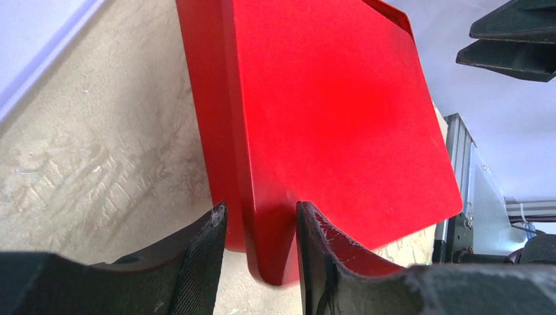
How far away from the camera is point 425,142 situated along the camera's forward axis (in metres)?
0.256

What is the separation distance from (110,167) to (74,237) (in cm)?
4.0

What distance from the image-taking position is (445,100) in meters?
0.527

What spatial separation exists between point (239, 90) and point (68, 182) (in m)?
0.101

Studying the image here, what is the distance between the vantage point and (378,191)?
19.3cm

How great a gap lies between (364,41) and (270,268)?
185 millimetres

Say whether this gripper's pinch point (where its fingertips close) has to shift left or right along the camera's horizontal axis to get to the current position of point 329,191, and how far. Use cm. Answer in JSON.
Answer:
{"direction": "right", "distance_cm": 3.5}

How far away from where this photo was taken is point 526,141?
0.525 meters

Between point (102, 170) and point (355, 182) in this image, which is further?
point (355, 182)

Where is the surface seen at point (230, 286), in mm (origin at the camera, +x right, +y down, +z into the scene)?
(-35, 86, 191)

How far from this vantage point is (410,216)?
0.214m

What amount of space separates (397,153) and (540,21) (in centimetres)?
15.3

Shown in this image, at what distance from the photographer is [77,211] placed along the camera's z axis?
0.144 meters

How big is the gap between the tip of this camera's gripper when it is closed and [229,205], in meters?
0.034

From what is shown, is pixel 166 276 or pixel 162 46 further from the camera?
pixel 162 46

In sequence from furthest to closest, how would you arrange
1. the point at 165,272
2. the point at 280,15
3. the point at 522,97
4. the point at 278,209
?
1. the point at 522,97
2. the point at 280,15
3. the point at 278,209
4. the point at 165,272

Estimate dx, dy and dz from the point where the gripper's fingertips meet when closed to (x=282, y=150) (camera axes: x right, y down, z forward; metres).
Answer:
(0.008, -0.030, 0.001)

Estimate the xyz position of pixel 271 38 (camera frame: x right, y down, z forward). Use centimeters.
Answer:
(-0.6, -6.9, 15.8)

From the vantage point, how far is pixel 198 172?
19.1cm

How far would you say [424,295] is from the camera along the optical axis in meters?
0.032

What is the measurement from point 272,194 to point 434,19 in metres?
0.442

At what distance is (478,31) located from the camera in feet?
0.773

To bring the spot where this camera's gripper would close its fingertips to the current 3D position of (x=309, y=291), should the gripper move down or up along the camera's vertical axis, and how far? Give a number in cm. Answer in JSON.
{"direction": "down", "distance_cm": 2.1}

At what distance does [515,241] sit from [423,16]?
0.561 meters

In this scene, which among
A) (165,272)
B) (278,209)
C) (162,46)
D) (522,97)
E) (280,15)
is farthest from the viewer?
(522,97)

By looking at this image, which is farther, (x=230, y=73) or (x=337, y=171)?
(x=337, y=171)

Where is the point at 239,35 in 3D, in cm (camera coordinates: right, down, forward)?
(-2.2, -6.4, 14.5)
